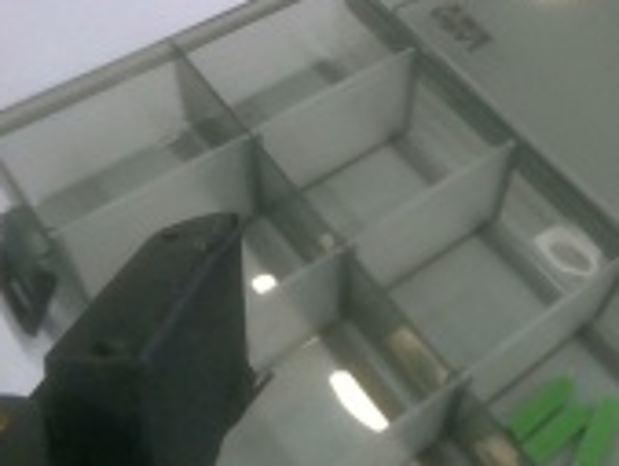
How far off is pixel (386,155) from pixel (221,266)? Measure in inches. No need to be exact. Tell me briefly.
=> Looks like 8 inches.
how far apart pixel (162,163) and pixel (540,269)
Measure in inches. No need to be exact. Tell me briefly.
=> About 5 inches apart.
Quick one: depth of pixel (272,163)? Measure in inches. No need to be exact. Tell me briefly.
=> Approximately 9 inches.
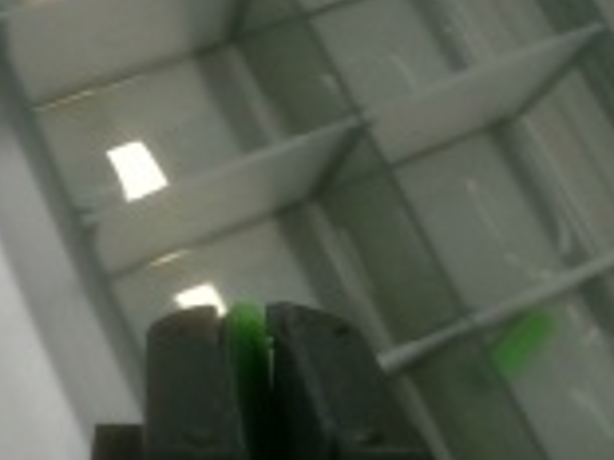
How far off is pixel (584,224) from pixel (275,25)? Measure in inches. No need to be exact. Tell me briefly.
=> Looks like 4 inches.
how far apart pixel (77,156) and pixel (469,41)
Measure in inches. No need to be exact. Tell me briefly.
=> About 4 inches apart.
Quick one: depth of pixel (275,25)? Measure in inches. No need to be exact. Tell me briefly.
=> Approximately 8 inches.
